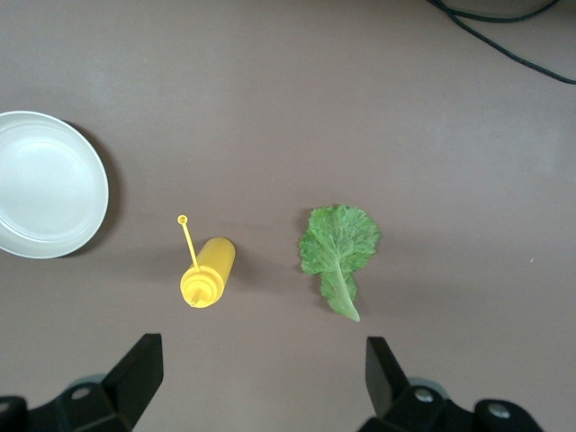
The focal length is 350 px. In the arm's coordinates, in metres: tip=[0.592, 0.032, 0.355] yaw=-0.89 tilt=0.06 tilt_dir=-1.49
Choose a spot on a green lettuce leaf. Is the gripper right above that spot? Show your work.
Green lettuce leaf: at (338, 240)
Going straight down, the gripper lands at: (269, 222)
Gap right in the picture ~ 0.100 m
Gap up in the picture ~ -0.026 m
Picture right, in the arm's axes = (cos(yaw), sin(yaw)) = (cos(-0.89), sin(-0.89)) = (0.629, -0.777)
Picture up, in the arm's axes = (-sin(yaw), cos(yaw)) = (0.777, 0.629)
Move = gap right * picture right + gap up * picture up = 0.100 * (0.629, -0.777) + (-0.026) * (0.777, 0.629) = (0.043, -0.094) m
New position = tip + move = (0.592, 0.032) + (0.043, -0.094) = (0.635, -0.062) m
Length of the move = sqrt(0.043**2 + (-0.094)**2) = 0.103 m
Lined up (within 0.02 m)? 0.103 >= 0.02, so no
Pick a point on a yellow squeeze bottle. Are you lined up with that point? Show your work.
Yellow squeeze bottle: at (202, 283)
Going straight down, the gripper lands at: (269, 222)
Gap right in the picture ~ -0.071 m
Gap up in the picture ~ -0.039 m
Picture right, in the arm's axes = (cos(yaw), sin(yaw)) = (cos(-0.89), sin(-0.89)) = (0.629, -0.777)
Picture up, in the arm's axes = (-sin(yaw), cos(yaw)) = (0.777, 0.629)
Move = gap right * picture right + gap up * picture up = -0.071 * (0.629, -0.777) + (-0.039) * (0.777, 0.629) = (-0.075, 0.031) m
New position = tip + move = (0.592, 0.032) + (-0.075, 0.031) = (0.517, 0.063) m
Length of the move = sqrt((-0.075)**2 + 0.031**2) = 0.081 m
Lined up (within 0.02 m)? 0.081 >= 0.02, so no
